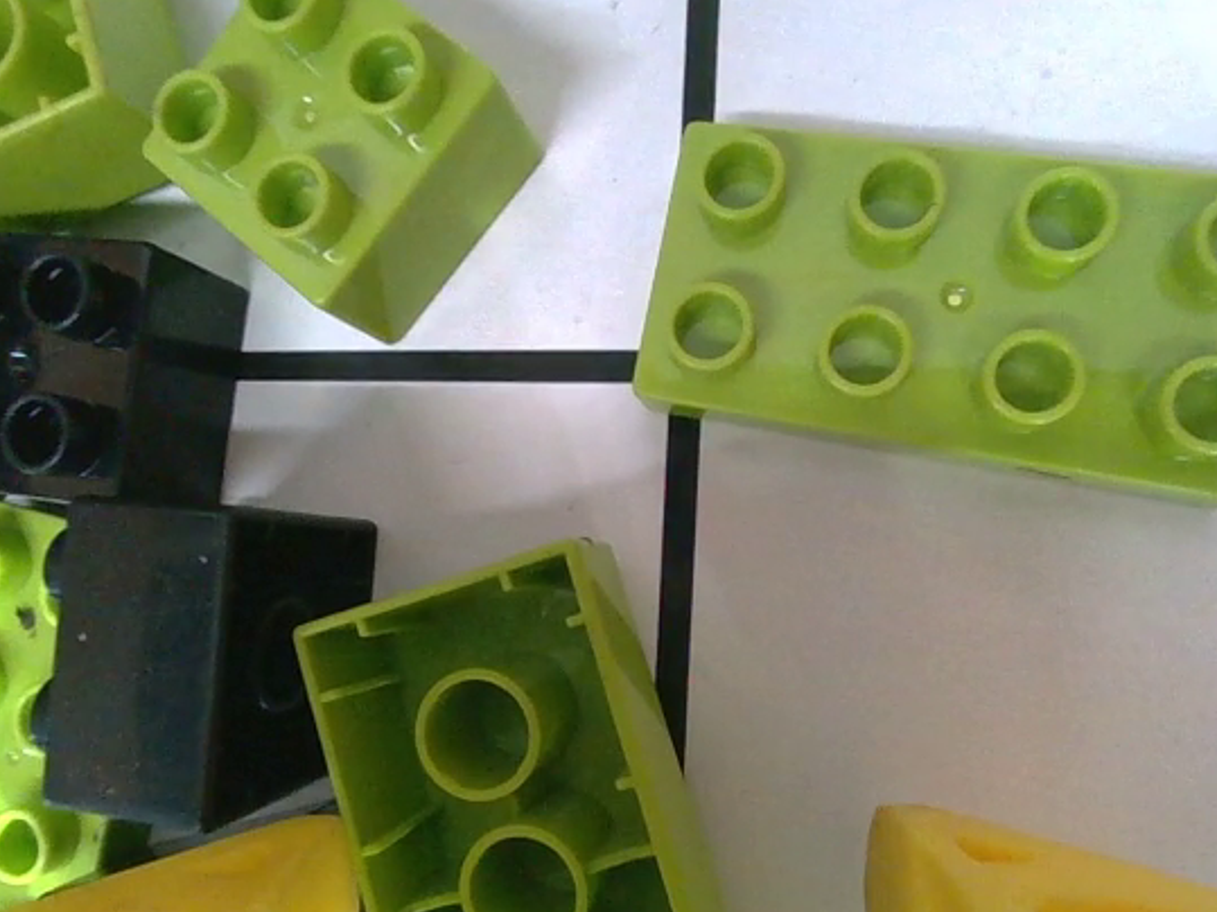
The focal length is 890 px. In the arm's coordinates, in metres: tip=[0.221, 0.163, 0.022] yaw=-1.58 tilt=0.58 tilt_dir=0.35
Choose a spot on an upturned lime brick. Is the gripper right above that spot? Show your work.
Upturned lime brick: pixel (520, 816)
Spot straight below the gripper: (606, 859)
Error right in the picture ≈ -0.008 m
Error up in the picture ≈ 0.005 m
Picture right, in the arm's axes = (cos(yaw), sin(yaw)) = (cos(-1.58), sin(-1.58)) = (-0.009, -1.000)
Picture up, in the arm's axes = (-sin(yaw), cos(yaw)) = (1.000, -0.009)
Move = error right · picture right + error up · picture up = -0.008 · (-0.009, -1.000) + 0.005 · (1.000, -0.009) = (0.005, 0.008) m
Goal = tip + move = (0.221, 0.163) + (0.005, 0.008) = (0.226, 0.171) m
Length of the move = √(0.005² + 0.008²) = 0.009 m
Lined up (within 0.02 m)? 0.009 < 0.02, so yes
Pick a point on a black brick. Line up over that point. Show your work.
Black brick: pixel (181, 658)
Spot straight below the gripper: (606, 859)
Error right in the picture ≈ -0.037 m
Error up in the picture ≈ 0.023 m
Picture right, in the arm's axes = (cos(yaw), sin(yaw)) = (cos(-1.58), sin(-1.58)) = (-0.009, -1.000)
Picture up, in the arm's axes = (-sin(yaw), cos(yaw)) = (1.000, -0.009)
Move = error right · picture right + error up · picture up = -0.037 · (-0.009, -1.000) + 0.023 · (1.000, -0.009) = (0.023, 0.037) m
Goal = tip + move = (0.221, 0.163) + (0.023, 0.037) = (0.244, 0.200) m
Length of the move = √(0.023² + 0.037²) = 0.044 m
Lined up to begin with (within 0.02 m)? 0.044 ≥ 0.02, so no
